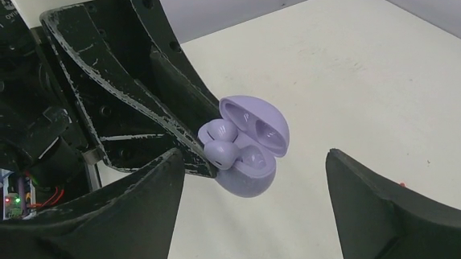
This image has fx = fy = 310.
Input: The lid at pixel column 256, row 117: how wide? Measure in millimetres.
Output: 20
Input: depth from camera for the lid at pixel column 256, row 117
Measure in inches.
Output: 6.4
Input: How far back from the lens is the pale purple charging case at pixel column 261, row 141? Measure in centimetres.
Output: 16.7
